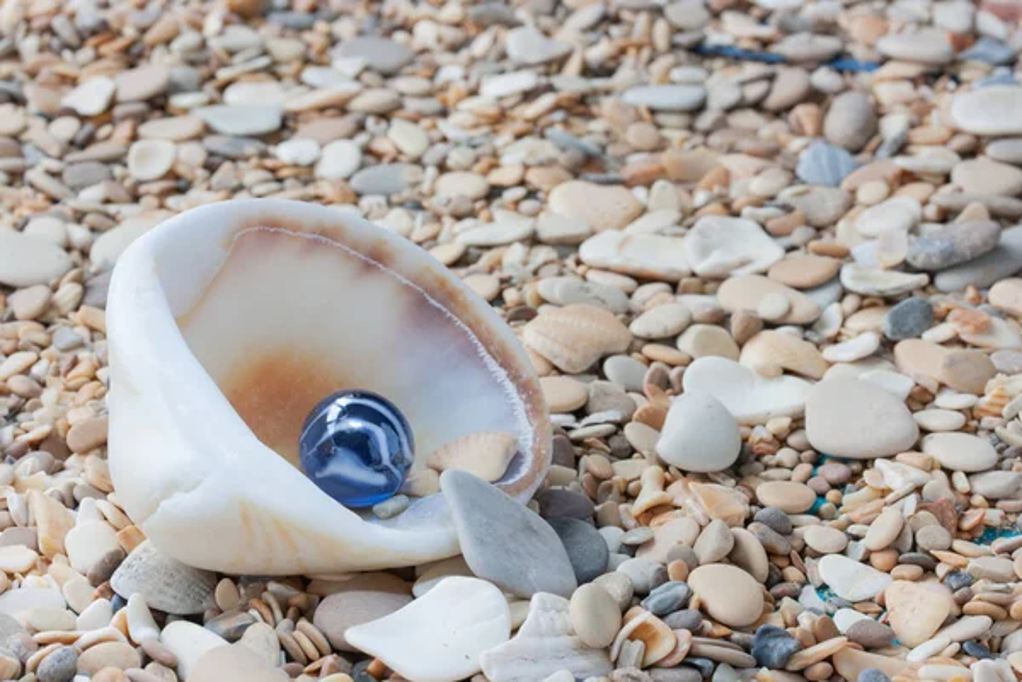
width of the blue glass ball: 1.6 cm.
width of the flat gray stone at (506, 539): 1.1 cm.
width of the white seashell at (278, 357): 6.0 cm.
